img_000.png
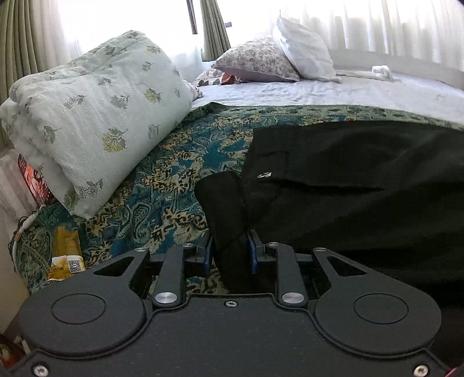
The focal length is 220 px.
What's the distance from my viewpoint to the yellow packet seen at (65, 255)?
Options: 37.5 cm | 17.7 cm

17.7 cm

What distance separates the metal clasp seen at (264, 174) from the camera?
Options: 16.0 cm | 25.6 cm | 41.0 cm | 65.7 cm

25.6 cm

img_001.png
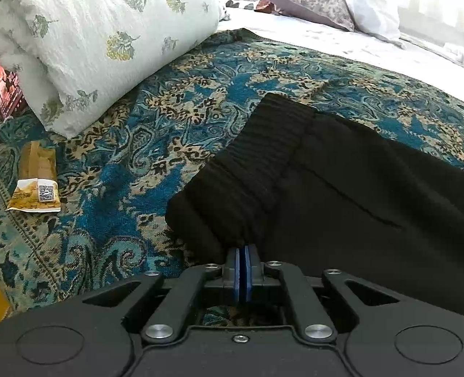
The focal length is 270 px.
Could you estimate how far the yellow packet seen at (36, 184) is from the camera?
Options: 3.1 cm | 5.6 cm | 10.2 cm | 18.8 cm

18.8 cm

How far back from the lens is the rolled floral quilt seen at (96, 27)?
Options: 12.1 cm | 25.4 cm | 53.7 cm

25.4 cm

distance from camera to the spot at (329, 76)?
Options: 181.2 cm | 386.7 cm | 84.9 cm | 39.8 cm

39.8 cm

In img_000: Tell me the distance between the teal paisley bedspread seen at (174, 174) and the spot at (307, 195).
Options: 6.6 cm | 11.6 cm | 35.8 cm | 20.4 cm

20.4 cm

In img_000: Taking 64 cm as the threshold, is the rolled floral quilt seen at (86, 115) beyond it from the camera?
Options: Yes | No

No

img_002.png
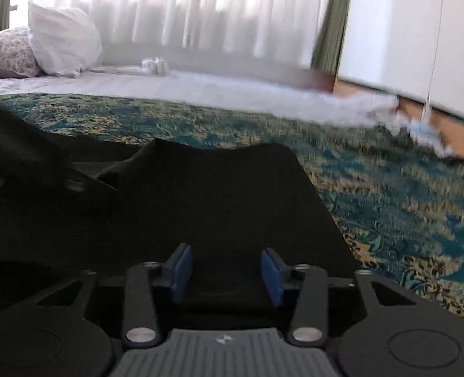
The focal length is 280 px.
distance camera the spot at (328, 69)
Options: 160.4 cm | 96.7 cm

160.4 cm

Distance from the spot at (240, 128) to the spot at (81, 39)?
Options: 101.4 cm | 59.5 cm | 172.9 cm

101.4 cm

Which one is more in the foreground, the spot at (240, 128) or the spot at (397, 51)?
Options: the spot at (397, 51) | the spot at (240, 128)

the spot at (240, 128)

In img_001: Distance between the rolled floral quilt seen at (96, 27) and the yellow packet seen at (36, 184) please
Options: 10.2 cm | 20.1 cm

20.1 cm

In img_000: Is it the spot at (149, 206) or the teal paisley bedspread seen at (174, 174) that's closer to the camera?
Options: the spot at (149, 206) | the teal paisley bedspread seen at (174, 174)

the spot at (149, 206)

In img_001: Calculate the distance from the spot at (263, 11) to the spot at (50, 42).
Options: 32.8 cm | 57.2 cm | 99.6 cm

99.6 cm

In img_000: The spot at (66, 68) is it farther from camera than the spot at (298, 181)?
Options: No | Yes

Yes

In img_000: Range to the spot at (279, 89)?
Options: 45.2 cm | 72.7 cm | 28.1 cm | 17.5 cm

72.7 cm

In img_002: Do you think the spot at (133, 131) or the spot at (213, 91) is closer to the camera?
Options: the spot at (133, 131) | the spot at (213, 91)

the spot at (133, 131)

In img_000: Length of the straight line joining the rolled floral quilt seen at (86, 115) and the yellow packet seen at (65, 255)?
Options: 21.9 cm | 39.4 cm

21.9 cm

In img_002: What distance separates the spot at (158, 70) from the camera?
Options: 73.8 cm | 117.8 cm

117.8 cm

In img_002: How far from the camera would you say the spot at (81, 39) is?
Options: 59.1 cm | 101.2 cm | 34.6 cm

101.2 cm

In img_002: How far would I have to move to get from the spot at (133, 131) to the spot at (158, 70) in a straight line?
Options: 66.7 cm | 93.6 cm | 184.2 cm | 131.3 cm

93.6 cm

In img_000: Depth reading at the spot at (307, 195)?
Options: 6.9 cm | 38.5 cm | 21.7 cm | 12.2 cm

21.7 cm

